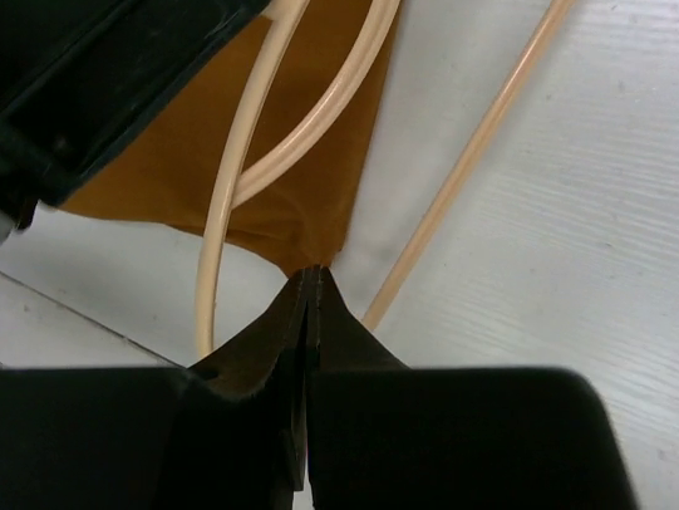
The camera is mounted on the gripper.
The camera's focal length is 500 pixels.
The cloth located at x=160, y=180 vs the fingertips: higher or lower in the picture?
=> In the picture, the cloth located at x=160, y=180 appears higher than the fingertips.
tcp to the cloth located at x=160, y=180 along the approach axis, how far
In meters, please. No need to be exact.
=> Close to 0.15 meters.
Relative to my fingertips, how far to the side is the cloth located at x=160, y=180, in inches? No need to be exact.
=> Probably 4 inches left.
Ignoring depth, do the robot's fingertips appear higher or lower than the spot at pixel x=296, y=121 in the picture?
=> In the picture, the robot's fingertips appear lower than the spot at pixel x=296, y=121.
